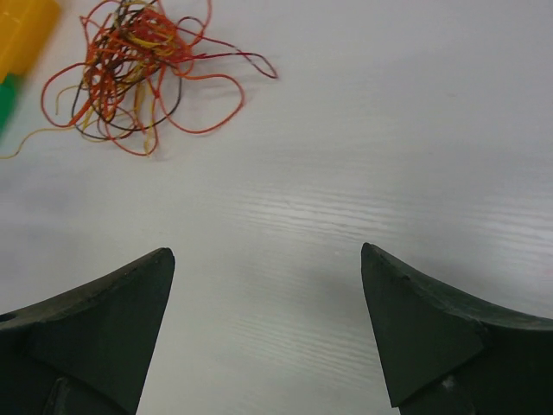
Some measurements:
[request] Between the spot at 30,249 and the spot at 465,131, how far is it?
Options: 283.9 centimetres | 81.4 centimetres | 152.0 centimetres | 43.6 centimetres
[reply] 43.6 centimetres
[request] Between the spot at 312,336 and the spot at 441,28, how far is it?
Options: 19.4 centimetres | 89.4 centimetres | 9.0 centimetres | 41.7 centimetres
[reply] 19.4 centimetres
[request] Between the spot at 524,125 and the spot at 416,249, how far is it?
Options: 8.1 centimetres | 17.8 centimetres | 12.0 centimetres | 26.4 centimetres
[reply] 8.1 centimetres
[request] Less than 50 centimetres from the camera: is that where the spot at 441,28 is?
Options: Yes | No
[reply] Yes
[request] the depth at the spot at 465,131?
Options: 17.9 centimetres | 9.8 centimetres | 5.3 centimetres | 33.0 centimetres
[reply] 17.9 centimetres
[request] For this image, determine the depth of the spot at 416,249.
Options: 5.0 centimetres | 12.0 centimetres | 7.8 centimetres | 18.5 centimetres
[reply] 18.5 centimetres
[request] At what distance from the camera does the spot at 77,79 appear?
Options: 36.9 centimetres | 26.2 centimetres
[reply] 36.9 centimetres
